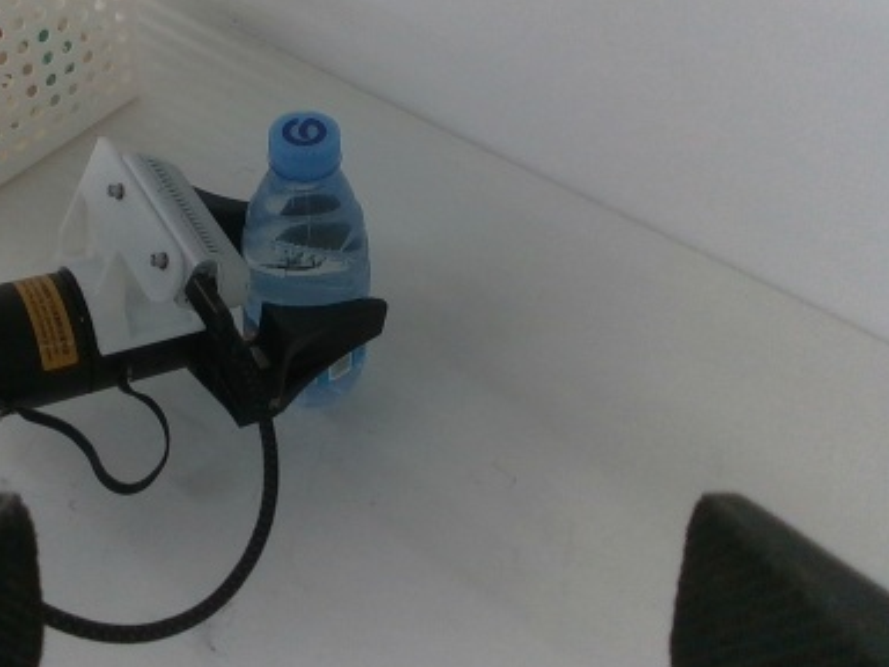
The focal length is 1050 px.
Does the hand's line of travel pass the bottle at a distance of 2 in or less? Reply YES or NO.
NO
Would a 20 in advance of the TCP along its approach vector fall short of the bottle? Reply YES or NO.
NO
